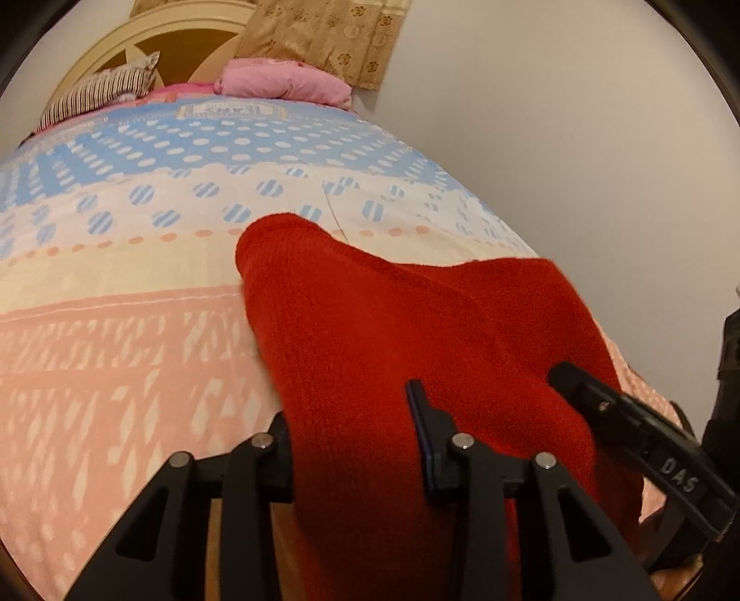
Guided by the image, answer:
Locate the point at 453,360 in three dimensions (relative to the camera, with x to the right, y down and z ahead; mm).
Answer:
(43, 21, 124)

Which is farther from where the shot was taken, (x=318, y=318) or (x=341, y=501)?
(x=318, y=318)

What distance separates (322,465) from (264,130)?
57.4 cm

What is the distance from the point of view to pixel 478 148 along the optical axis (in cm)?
129.9

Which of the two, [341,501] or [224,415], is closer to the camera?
[341,501]

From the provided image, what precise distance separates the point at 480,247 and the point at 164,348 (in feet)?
1.142

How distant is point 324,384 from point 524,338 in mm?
112

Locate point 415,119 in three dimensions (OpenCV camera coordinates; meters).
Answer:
(0.363, -1.285, 1.501)

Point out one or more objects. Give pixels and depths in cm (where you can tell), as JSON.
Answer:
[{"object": "cream rounded headboard", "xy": [152, 28]}, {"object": "bed", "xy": [139, 324], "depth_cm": 13.4}, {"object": "striped pillow", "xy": [96, 93]}, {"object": "red knitted garment", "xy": [393, 334]}]

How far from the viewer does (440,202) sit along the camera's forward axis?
0.395 metres

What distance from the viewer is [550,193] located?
1.008 m

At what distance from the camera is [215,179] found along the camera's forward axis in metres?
0.252

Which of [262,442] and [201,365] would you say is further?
[201,365]

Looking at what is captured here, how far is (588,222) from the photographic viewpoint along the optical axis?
86.9 cm

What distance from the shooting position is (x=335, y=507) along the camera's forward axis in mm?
64

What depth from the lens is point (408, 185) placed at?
0.404m

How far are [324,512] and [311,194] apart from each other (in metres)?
0.289

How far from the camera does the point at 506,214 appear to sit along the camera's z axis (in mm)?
1264
